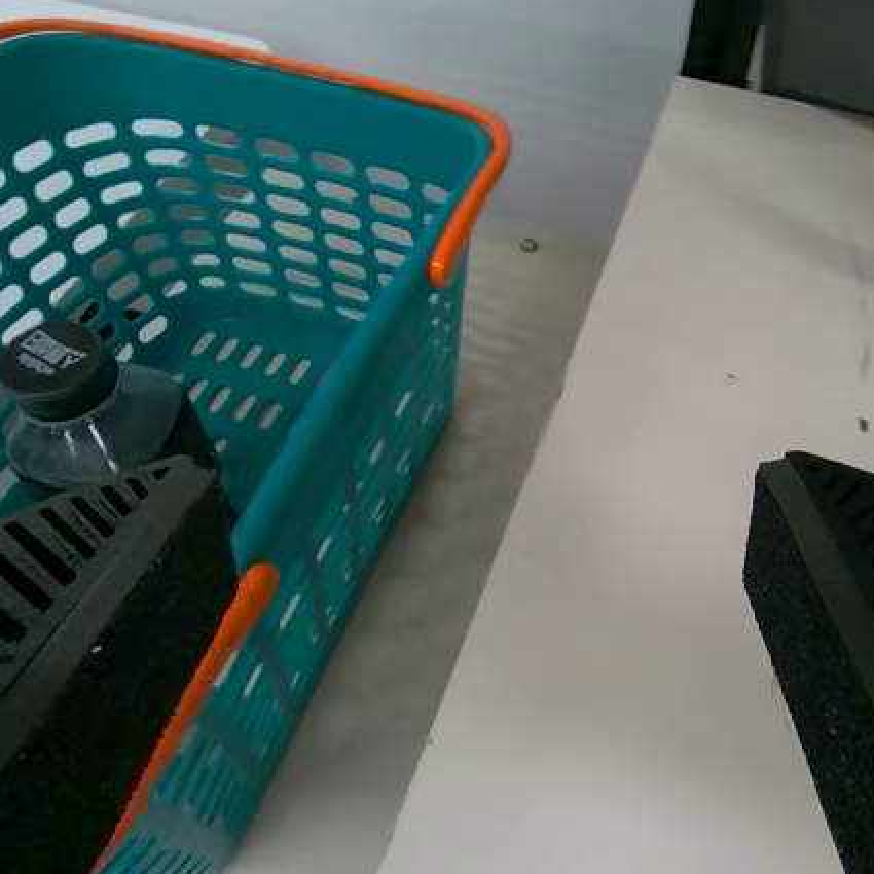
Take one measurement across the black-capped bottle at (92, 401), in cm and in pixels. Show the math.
Real size ~ 6.6 cm
Endpoints: (19, 412), (182, 389)
Size in the image = sqrt((182 - 19)**2 + (412 - 389)**2) = 165 px
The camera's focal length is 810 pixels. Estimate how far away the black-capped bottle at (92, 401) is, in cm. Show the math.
Distance = focal length * real size / size in the image = 810 * 6.6 / 165 = 32.4 cm
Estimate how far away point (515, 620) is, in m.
0.288
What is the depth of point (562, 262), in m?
0.591
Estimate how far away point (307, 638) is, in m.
0.349
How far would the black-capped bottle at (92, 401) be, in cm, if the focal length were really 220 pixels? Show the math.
Distance = focal length * real size / size in the image = 220 * 6.6 / 165 = 8.8 cm
